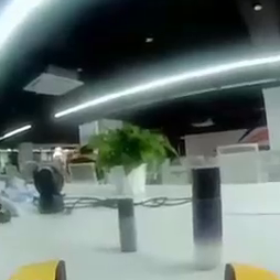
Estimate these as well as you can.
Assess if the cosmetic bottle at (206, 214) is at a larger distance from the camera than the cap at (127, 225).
No

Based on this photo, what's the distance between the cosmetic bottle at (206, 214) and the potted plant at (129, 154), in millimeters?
741 mm

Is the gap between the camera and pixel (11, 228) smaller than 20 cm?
No

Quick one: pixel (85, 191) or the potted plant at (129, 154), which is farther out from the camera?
Pixel (85, 191)

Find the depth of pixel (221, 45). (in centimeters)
344.4 cm

